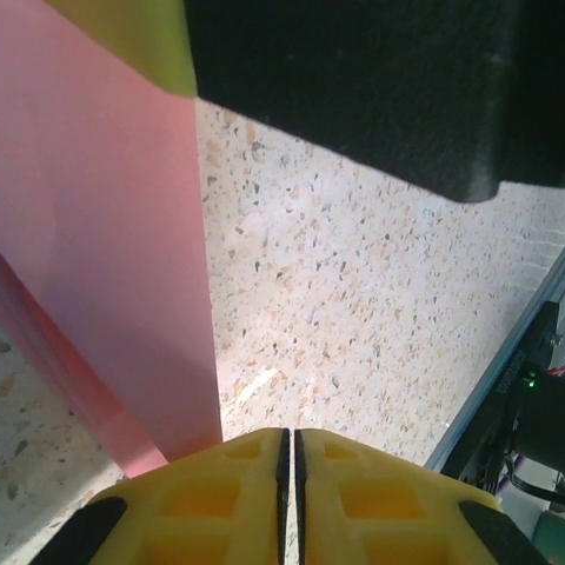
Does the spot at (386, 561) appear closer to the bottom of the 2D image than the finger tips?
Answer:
yes
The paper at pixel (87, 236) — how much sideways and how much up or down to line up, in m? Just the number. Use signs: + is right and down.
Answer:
[-0.033, -0.046]
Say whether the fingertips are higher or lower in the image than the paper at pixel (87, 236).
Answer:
lower
